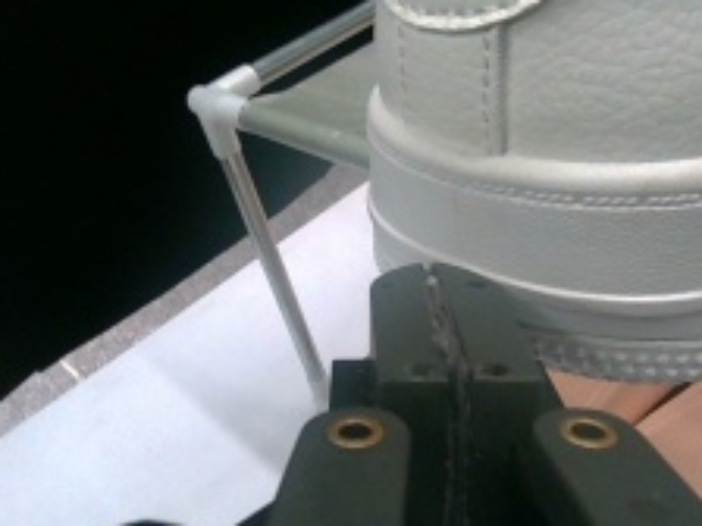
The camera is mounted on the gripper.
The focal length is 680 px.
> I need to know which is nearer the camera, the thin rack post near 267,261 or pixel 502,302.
Pixel 502,302
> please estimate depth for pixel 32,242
117.8 centimetres
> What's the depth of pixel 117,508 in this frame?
36.7 centimetres
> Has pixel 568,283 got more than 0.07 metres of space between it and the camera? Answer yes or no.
Yes
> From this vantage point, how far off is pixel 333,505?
6.0 centimetres
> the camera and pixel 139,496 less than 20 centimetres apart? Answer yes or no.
No
